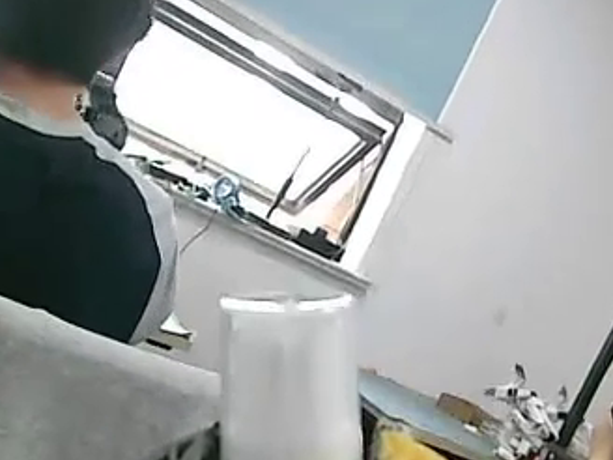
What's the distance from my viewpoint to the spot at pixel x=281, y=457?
The depth of the spot at pixel x=281, y=457 is 0.11 m.

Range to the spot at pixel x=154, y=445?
In this image, the depth of the spot at pixel x=154, y=445 is roughly 0.47 m.

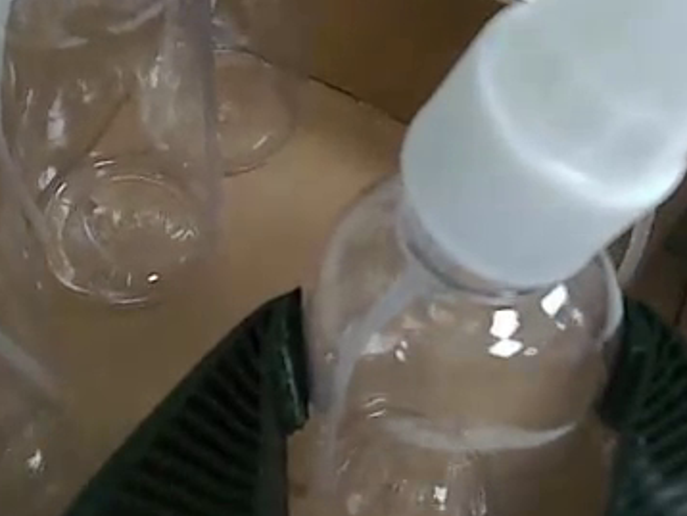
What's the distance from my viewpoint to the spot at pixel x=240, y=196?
The depth of the spot at pixel x=240, y=196 is 0.21 m.

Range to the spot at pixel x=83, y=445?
In this image, the depth of the spot at pixel x=83, y=445 is roughly 0.18 m.

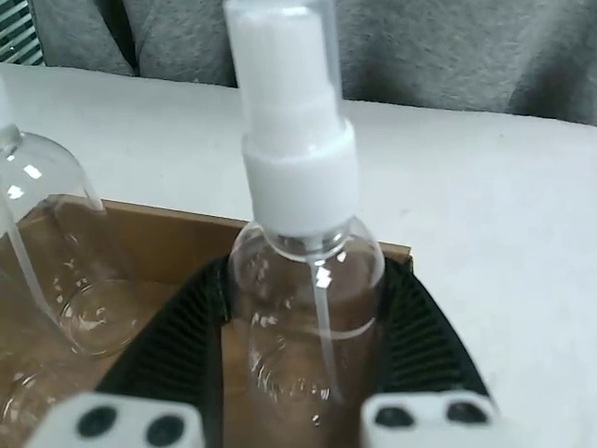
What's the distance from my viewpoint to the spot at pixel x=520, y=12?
The depth of the spot at pixel x=520, y=12 is 0.23 m.

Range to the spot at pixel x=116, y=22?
In this image, the depth of the spot at pixel x=116, y=22 is roughly 0.32 m.

